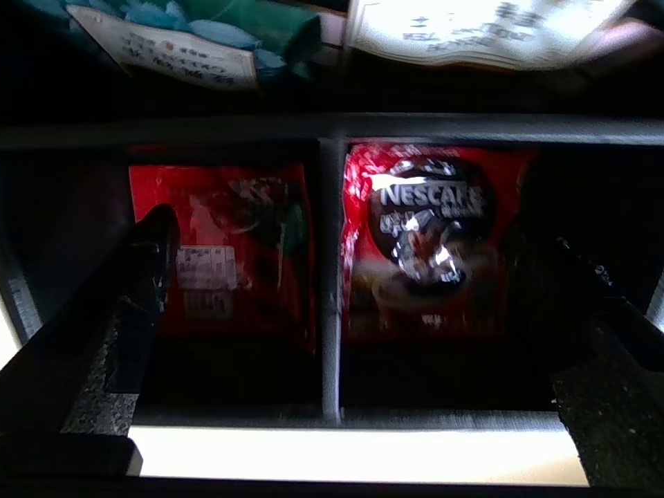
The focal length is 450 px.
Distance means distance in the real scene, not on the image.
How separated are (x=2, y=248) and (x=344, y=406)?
0.314 feet

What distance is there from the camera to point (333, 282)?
0.11 m

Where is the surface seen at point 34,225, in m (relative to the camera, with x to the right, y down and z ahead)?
(-0.074, -0.006, 0.105)

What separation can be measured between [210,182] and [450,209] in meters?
0.08

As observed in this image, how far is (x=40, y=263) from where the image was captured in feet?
0.35

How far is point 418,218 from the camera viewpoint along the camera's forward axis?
0.508 ft

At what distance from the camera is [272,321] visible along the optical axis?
0.531ft

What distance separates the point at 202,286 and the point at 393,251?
69 millimetres

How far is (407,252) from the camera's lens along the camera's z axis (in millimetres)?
157

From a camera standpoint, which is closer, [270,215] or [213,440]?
[270,215]

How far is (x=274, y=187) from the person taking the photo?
5.91 inches

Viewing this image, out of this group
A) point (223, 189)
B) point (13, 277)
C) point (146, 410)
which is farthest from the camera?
point (223, 189)

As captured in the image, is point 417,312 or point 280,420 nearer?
point 280,420

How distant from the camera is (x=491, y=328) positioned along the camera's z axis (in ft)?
0.54

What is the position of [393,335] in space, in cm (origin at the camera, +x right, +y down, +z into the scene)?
(2.2, 3.1, 16.3)

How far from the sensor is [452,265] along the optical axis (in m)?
0.16

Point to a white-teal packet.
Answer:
[183, 41]

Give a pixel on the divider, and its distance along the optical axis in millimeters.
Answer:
(331,290), 107 millimeters

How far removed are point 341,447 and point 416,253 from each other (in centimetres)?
9.2
